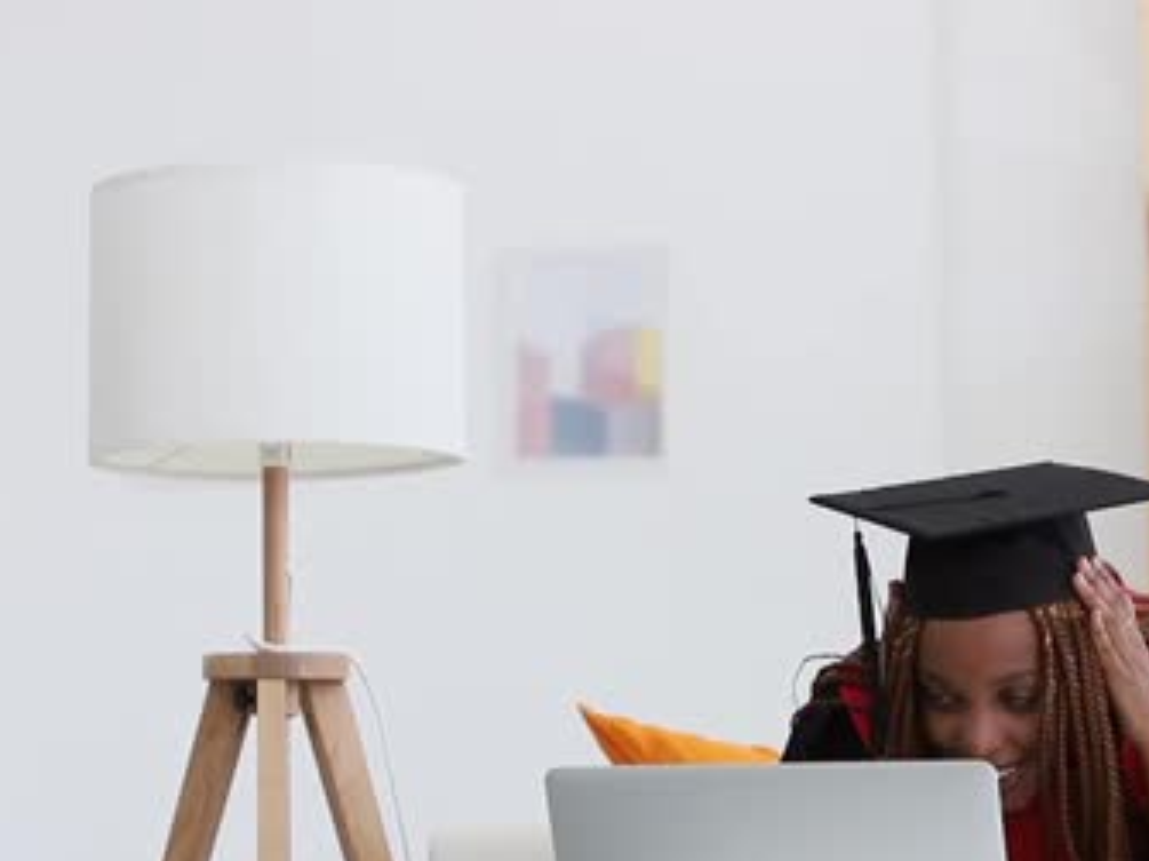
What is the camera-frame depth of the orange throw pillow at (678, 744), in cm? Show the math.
Edges: (578, 712), (779, 759)
True size across the view ~ 21.3 cm
Size in pixels = sqrt((779 - 578)**2 + (759 - 712)**2) = 206 px
Focal length ~ 3060 px
Depth = focal length * true size / size in pixels = 3060 * 21.3 / 206 = 316.4 cm
